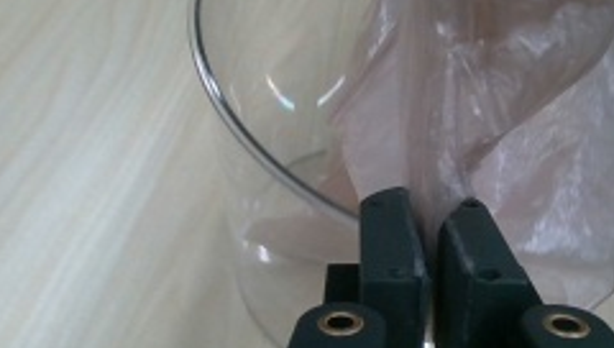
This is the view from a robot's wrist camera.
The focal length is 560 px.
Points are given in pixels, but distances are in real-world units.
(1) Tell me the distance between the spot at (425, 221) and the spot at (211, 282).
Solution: roughly 8 inches
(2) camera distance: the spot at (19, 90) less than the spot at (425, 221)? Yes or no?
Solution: no
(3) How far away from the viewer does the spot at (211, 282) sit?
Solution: roughly 11 inches
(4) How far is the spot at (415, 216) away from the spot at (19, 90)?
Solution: roughly 12 inches
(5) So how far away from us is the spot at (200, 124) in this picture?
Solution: roughly 14 inches
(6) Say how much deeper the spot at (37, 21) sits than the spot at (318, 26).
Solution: roughly 5 inches
